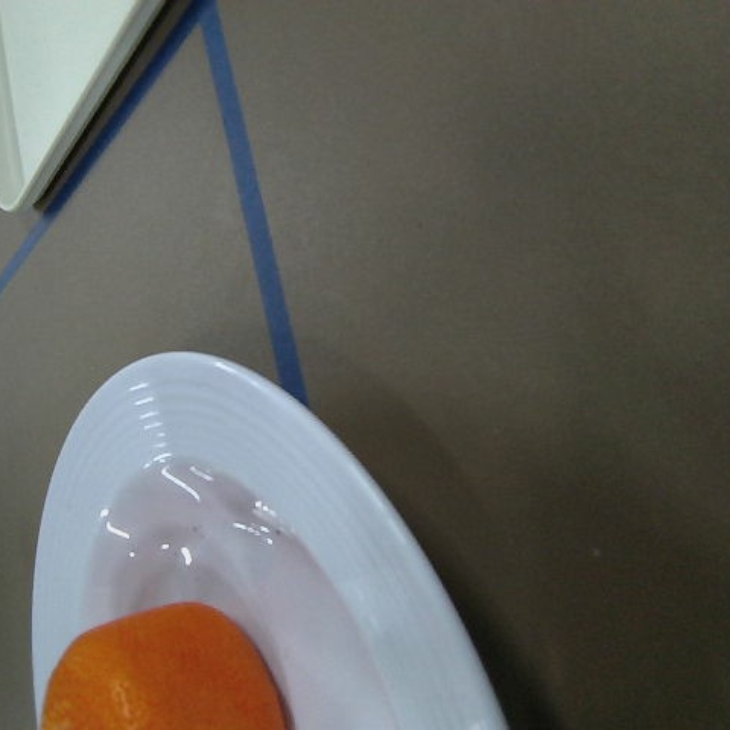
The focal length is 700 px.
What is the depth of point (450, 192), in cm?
16.3
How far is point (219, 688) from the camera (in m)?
0.19
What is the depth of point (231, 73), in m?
0.23
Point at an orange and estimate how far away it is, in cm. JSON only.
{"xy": [171, 668], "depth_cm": 18.8}
